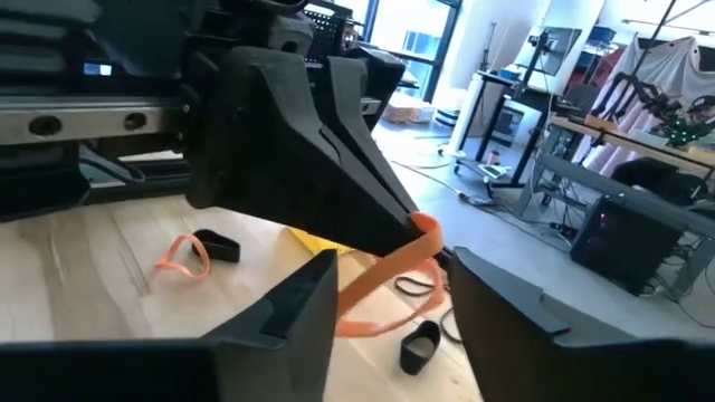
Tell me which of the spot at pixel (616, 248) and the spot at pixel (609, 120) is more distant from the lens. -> The more distant is the spot at pixel (609, 120).
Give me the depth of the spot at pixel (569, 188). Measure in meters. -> Around 3.09 m.
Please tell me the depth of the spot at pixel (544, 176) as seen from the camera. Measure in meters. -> Approximately 3.21 m.
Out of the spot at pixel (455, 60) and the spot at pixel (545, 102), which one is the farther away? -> Probably the spot at pixel (455, 60).
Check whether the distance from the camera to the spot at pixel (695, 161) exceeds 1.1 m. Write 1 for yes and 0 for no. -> 1
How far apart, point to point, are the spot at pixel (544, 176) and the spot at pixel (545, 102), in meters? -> Around 0.66 m, point to point.
